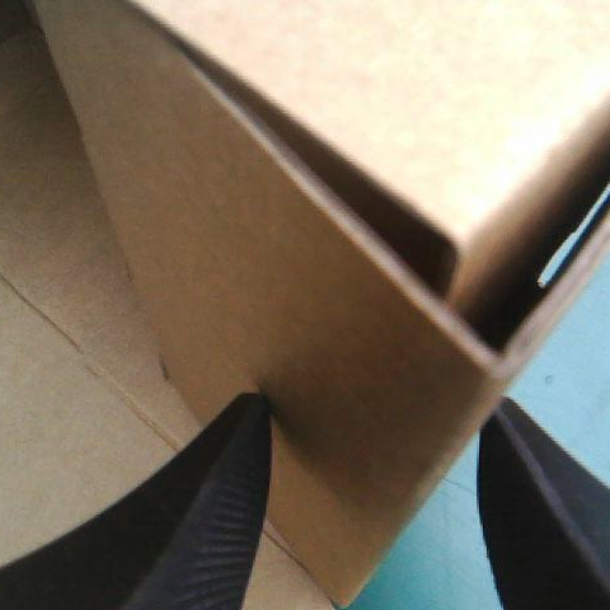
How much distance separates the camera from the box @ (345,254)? approx. 6.6 cm
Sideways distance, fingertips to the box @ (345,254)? left 0.4 cm
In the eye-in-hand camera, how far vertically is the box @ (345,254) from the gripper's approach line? up 5.2 cm
